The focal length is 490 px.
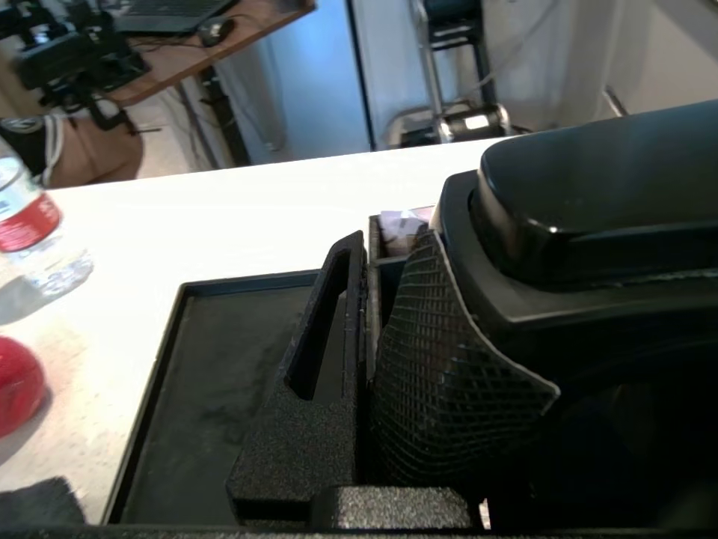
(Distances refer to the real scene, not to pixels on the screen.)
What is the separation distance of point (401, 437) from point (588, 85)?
1545mm

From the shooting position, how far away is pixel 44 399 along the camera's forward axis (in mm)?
405

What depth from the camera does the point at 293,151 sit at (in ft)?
6.505

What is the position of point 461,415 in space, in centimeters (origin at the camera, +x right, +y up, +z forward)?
(1.4, -2.0, 6.5)

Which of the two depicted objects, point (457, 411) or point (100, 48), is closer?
point (457, 411)

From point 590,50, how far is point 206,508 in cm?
145.9

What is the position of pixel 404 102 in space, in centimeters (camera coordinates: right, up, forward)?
(16.8, 62.1, 180.2)

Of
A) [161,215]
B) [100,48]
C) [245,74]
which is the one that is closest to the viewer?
[161,215]

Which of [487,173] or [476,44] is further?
[476,44]

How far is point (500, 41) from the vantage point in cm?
145.0

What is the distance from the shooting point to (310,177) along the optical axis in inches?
21.60

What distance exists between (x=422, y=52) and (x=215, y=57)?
557mm

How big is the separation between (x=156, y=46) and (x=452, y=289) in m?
1.258

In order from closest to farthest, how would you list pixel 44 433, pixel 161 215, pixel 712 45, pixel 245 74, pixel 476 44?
pixel 44 433, pixel 161 215, pixel 712 45, pixel 476 44, pixel 245 74

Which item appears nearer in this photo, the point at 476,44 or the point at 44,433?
the point at 44,433

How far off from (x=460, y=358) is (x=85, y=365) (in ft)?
1.466

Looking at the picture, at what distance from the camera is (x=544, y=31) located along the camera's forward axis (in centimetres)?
140.7

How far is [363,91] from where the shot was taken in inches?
70.32

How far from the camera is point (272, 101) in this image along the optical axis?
1.825 meters

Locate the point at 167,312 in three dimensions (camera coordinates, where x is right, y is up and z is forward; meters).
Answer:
(-0.177, -0.040, 0.451)

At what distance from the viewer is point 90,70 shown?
96.2 cm

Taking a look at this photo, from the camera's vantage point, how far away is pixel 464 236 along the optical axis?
0.214ft

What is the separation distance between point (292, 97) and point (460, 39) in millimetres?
735
